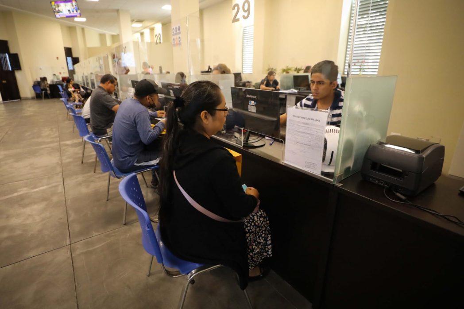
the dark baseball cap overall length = 0.25 m
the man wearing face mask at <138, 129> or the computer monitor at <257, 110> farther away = The man wearing face mask
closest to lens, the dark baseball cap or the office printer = The office printer
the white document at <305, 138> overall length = 0.29 m
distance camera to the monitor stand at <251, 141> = 1.94 m
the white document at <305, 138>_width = 0.18 m
